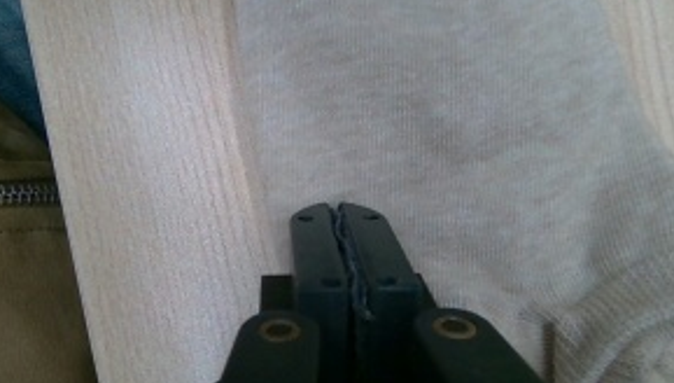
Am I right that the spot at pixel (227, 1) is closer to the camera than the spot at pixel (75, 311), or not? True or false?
True.
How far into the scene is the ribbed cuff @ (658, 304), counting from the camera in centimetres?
About 10.9 centimeters.
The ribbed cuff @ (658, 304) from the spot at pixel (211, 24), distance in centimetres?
About 11.4 centimeters.
